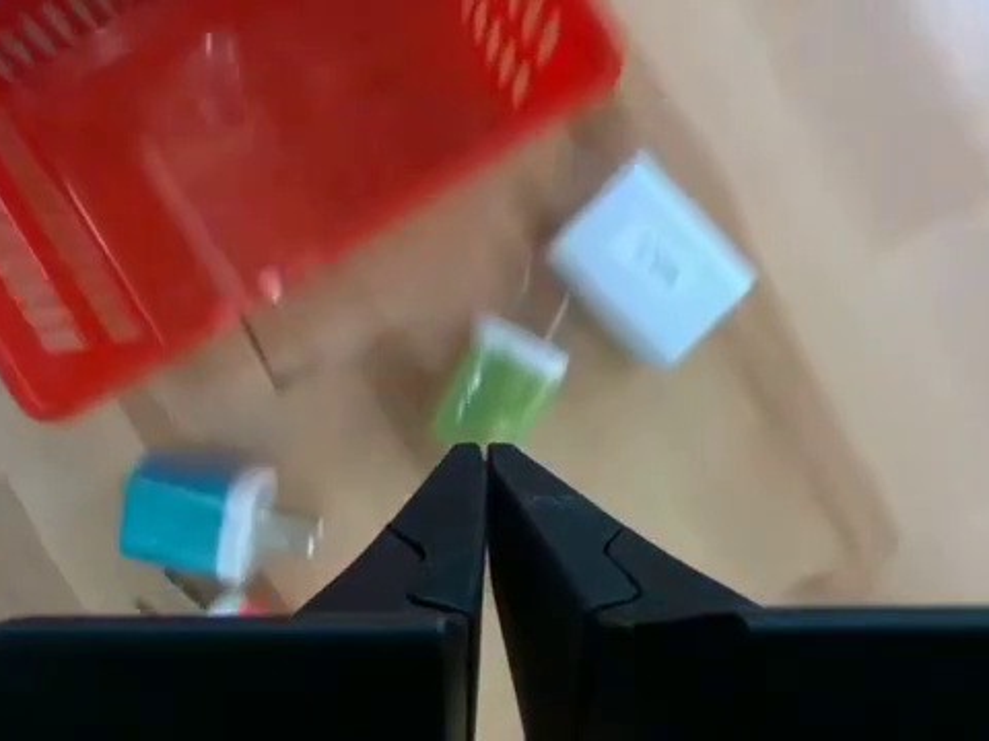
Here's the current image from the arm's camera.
[request] Would the tool's pointing direction hit within 3 cm of the white charger block located at [645, 258]? (yes/no)
[reply] No.
[request] How far should the end effector advance along its axis to be level with the white charger block located at [645, 258]?
[reply] 9.1 cm.
